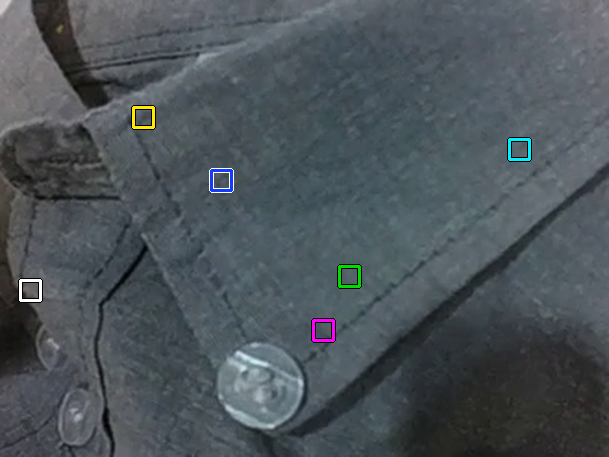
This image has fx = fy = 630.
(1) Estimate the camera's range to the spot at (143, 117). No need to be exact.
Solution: 9 centimetres
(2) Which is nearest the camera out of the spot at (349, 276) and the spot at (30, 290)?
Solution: The spot at (349, 276)
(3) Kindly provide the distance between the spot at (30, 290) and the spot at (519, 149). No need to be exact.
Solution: 9 centimetres
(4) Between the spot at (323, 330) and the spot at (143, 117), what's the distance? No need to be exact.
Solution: 4 centimetres
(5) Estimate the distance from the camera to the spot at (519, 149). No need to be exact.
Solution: 10 centimetres
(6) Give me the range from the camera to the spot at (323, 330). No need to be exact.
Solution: 9 centimetres
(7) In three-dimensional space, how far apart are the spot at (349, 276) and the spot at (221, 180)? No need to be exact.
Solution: 2 centimetres
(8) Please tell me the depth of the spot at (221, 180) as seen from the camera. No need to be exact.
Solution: 9 centimetres
